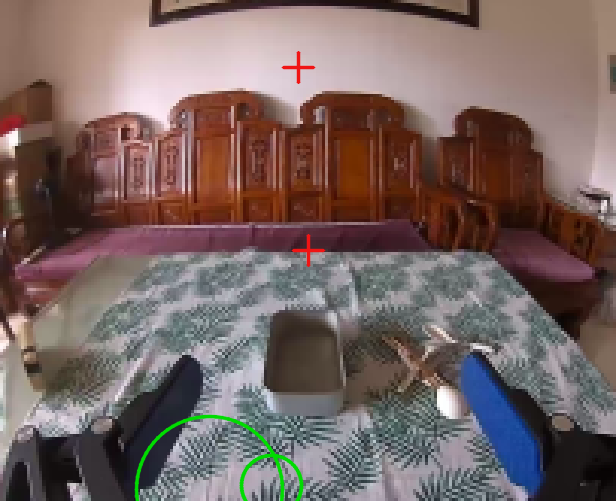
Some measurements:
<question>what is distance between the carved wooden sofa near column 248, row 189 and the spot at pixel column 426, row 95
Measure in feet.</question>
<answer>3.4</answer>
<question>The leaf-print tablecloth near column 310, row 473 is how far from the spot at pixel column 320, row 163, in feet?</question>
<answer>4.6</answer>
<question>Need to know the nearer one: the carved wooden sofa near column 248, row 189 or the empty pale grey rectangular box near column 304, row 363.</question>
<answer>empty pale grey rectangular box</answer>
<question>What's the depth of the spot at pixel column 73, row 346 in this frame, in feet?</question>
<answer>1.8</answer>
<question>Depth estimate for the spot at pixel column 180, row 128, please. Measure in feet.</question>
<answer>4.9</answer>
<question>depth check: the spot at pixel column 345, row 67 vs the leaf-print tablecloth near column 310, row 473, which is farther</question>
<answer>spot at pixel column 345, row 67</answer>
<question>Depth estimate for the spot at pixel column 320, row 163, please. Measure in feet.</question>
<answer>5.0</answer>
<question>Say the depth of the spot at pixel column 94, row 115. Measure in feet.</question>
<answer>4.9</answer>
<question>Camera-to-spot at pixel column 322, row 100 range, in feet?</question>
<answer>4.8</answer>
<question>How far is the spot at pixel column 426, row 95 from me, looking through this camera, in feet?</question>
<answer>4.8</answer>
